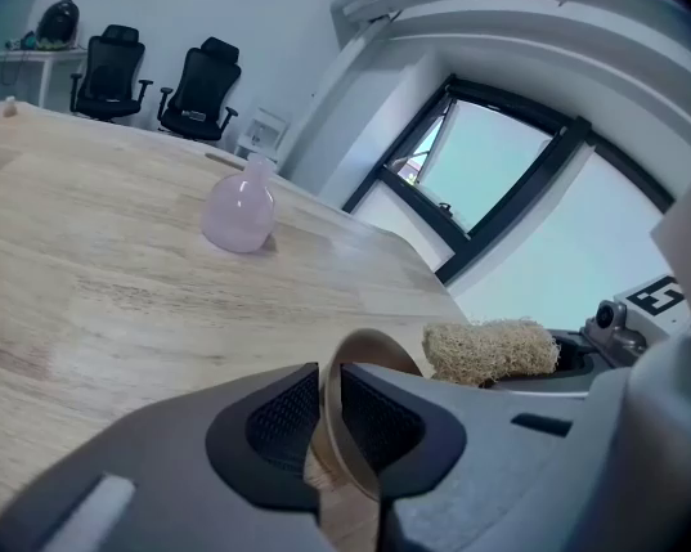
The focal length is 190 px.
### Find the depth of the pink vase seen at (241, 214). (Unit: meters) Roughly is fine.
Approximately 0.17 m.

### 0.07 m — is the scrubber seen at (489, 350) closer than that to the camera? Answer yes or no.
No.

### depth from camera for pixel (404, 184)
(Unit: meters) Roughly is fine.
1.18 m, roughly.

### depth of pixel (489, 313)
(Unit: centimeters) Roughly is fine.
It's 79 cm away.

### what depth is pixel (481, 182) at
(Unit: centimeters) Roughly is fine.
Pixel (481, 182) sits about 97 cm away.

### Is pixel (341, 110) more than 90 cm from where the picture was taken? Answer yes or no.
Yes.

